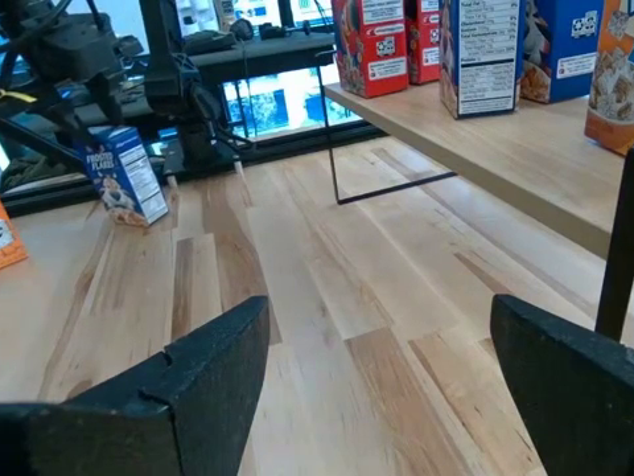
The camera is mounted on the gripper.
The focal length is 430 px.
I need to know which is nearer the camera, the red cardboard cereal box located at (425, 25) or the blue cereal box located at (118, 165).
the red cardboard cereal box
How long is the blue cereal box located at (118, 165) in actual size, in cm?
13.2 cm
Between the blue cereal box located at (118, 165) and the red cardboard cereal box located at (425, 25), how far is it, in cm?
39.5 cm
